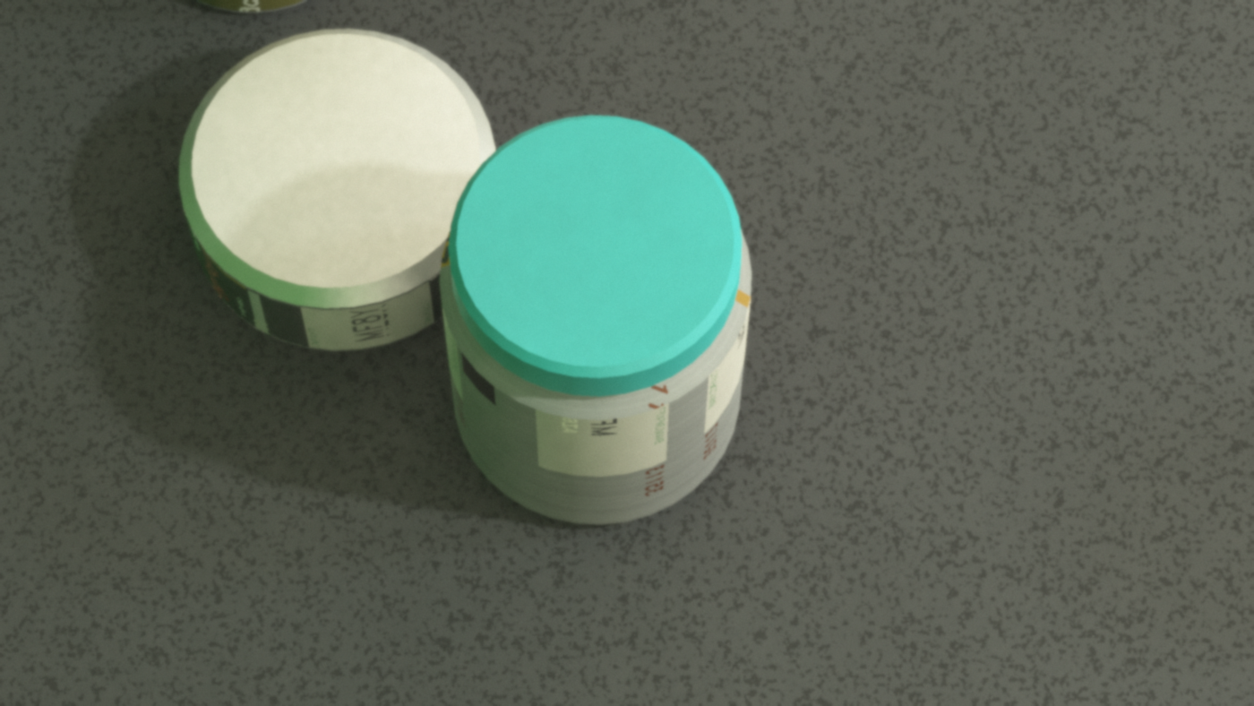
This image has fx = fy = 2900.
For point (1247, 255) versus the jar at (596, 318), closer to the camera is the jar at (596, 318).
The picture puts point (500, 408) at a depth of 71 centimetres.
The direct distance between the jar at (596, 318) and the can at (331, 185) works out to 11 centimetres.
